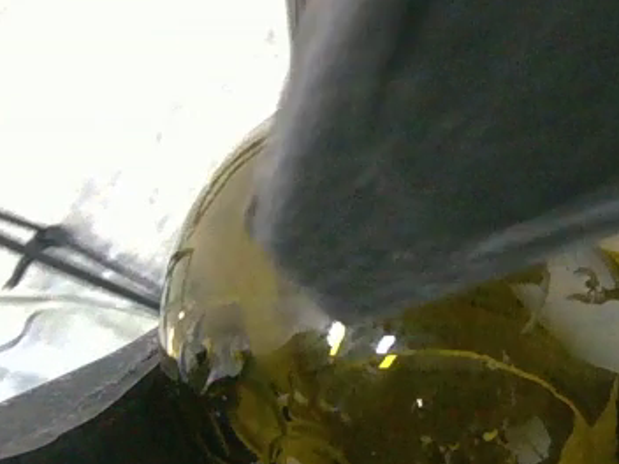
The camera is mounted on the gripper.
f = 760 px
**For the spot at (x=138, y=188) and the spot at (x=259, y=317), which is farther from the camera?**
The spot at (x=138, y=188)

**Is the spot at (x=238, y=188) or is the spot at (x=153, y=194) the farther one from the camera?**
The spot at (x=153, y=194)

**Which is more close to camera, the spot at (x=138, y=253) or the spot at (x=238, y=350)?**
The spot at (x=238, y=350)

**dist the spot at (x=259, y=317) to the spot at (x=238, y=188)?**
1.7 cm

